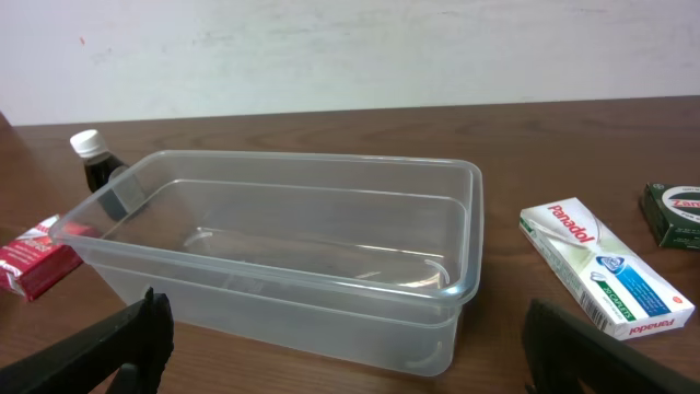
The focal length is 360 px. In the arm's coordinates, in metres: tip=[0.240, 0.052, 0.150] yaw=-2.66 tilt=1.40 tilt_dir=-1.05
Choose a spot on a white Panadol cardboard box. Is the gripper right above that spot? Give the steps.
White Panadol cardboard box: pixel (636, 306)
Going straight down, the gripper lands: below the image
Offset right in the image: about 0.163 m
Offset up in the image: about 0.091 m
Image right, in the arm's axes = (cos(yaw), sin(yaw)) = (cos(-2.66), sin(-2.66)) = (-0.886, -0.463)
Image up, in the arm's axes = (-sin(yaw), cos(yaw)) = (0.463, -0.886)
Move = offset right * image right + offset up * image up = 0.163 * (-0.886, -0.463) + 0.091 * (0.463, -0.886) = (-0.102, -0.156) m
New position = tip + move = (0.240, 0.052) + (-0.102, -0.156) = (0.138, -0.104) m
Distance to move = sqrt((-0.102)^2 + (-0.156)^2) = 0.186 m
Lined up (within 0.02 m)? 0.186 >= 0.02, so no
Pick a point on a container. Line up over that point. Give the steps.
Container: pixel (307, 252)
Going straight down, the gripper lands: below the image
Offset right in the image: about -0.070 m
Offset up in the image: about 0.198 m
Image right, in the arm's axes = (cos(yaw), sin(yaw)) = (cos(-2.66), sin(-2.66)) = (-0.886, -0.463)
Image up, in the arm's axes = (-sin(yaw), cos(yaw)) = (0.463, -0.886)
Move = offset right * image right + offset up * image up = -0.070 * (-0.886, -0.463) + 0.198 * (0.463, -0.886) = (0.154, -0.143) m
New position = tip + move = (0.240, 0.052) + (0.154, -0.143) = (0.394, -0.091) m
Distance to move = sqrt(0.154^2 + (-0.143)^2) = 0.210 m
Lined up to begin with (within 0.02 m)? 0.210 >= 0.02, so no
